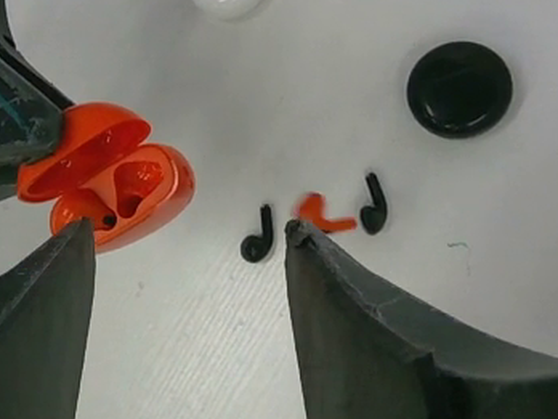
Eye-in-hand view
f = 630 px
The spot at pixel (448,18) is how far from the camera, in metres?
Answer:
0.34 metres
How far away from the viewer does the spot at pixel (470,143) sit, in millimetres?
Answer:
327 millimetres
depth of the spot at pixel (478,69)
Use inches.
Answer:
12 inches
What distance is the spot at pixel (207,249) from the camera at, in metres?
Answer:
0.36 metres
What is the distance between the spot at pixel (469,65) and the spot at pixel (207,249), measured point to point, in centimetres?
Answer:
17 centimetres
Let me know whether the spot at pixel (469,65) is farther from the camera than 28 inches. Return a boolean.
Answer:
false
